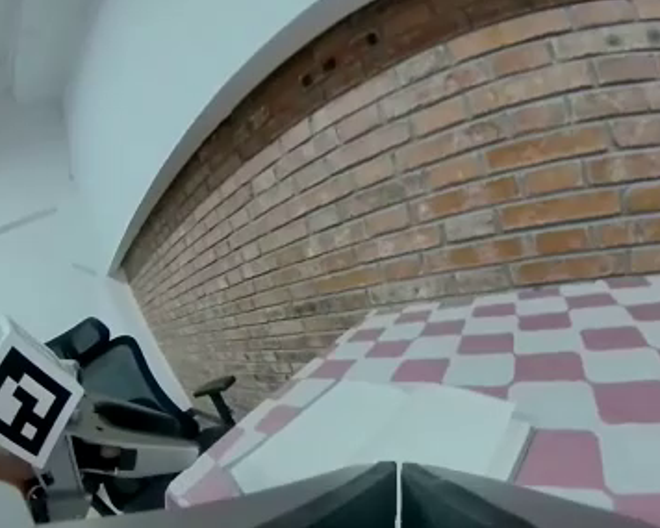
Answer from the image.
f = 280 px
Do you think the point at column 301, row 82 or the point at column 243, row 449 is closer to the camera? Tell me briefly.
The point at column 243, row 449 is nearer the lens.
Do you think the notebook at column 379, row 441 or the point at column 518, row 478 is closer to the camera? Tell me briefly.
The point at column 518, row 478 is nearer the lens.
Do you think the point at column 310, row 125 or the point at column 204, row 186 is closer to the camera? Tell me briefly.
The point at column 310, row 125 is nearer the lens.
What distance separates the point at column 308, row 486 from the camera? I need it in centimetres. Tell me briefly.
Looks like 7.2 cm.
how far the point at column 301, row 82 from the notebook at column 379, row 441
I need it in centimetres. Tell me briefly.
Somewhere around 80.7 cm.
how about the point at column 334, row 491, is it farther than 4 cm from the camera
Yes.
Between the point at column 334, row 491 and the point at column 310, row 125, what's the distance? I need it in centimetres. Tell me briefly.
That's roughly 78.3 cm.
